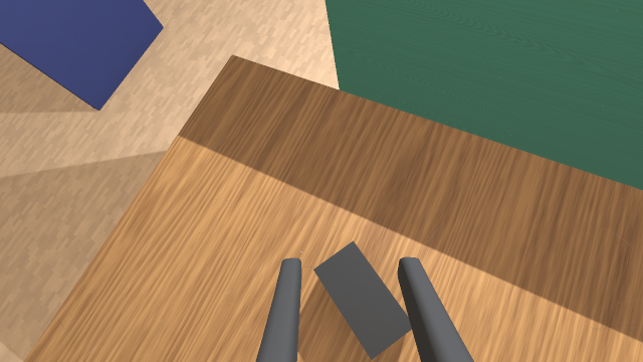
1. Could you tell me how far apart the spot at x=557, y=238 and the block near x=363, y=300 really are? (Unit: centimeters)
21.1
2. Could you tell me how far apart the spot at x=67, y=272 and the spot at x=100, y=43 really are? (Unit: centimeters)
88.4
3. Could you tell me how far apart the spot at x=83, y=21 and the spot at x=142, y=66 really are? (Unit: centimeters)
26.7
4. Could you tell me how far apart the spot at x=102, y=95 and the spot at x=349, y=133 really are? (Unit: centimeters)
139.9
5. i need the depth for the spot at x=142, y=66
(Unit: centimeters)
143.5
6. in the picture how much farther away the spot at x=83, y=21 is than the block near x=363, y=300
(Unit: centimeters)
91.2
